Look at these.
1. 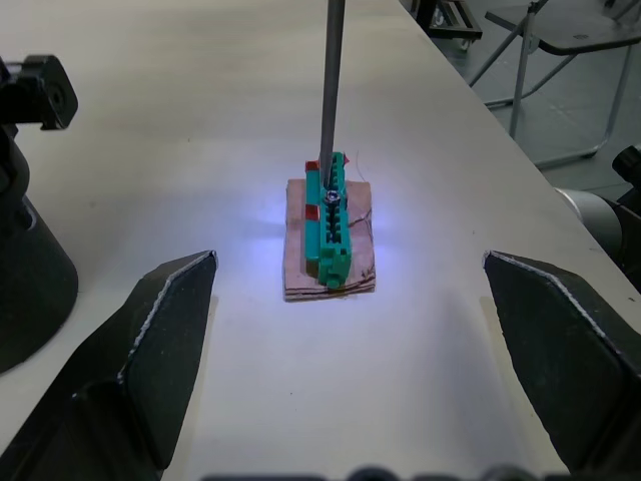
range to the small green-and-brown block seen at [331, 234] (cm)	11
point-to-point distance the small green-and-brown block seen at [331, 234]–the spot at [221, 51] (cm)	15
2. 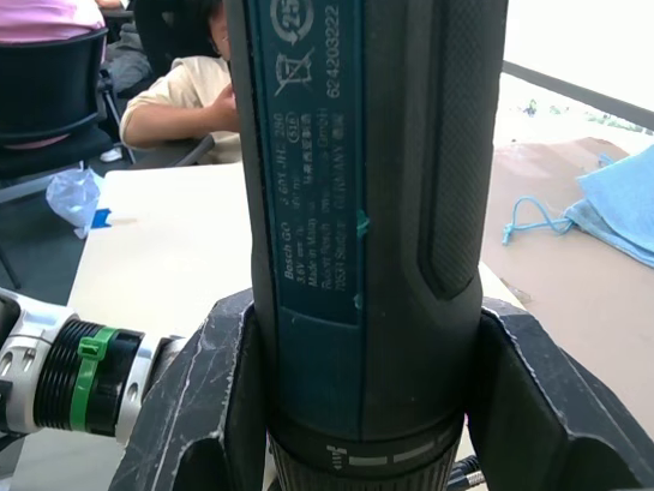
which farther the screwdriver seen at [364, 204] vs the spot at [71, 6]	spot at [71, 6]
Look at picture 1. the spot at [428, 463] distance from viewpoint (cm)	8
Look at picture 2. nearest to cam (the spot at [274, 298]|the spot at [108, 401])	spot at [274, 298]
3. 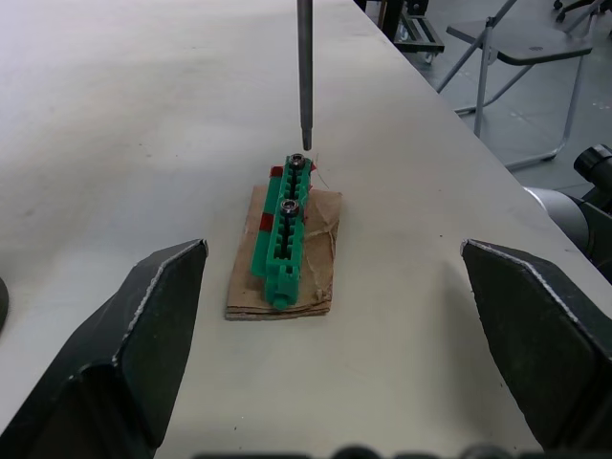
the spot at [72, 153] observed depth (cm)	14
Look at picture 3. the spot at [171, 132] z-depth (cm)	15
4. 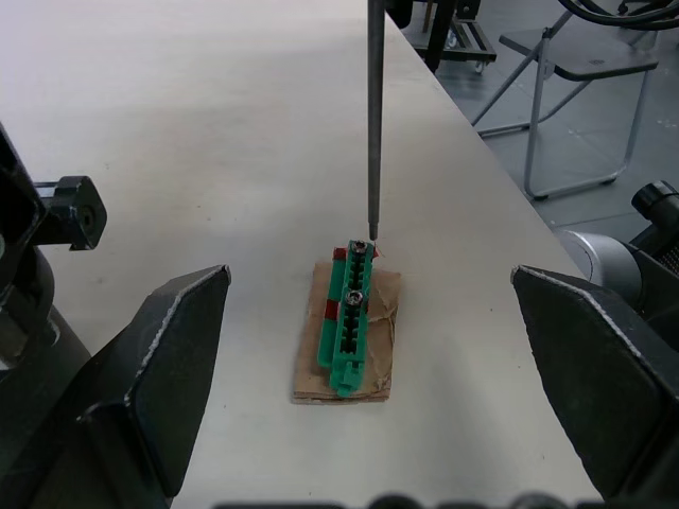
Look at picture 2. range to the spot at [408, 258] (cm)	6
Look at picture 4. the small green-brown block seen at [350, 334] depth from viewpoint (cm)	12
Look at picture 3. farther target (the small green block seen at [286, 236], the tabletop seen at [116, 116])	tabletop
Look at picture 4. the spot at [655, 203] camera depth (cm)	43
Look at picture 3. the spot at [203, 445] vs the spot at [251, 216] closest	spot at [203, 445]
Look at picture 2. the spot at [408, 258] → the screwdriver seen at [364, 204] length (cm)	1
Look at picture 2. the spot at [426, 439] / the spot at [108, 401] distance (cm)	19
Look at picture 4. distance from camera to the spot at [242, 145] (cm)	20
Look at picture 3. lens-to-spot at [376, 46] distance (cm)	22
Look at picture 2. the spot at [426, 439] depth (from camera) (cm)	7
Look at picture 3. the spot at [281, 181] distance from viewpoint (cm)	11
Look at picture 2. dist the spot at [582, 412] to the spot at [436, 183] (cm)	3
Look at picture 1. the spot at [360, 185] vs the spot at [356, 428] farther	spot at [360, 185]
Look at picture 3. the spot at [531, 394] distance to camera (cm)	7
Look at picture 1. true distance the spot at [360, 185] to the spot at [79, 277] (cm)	9
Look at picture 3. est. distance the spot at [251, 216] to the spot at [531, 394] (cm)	8
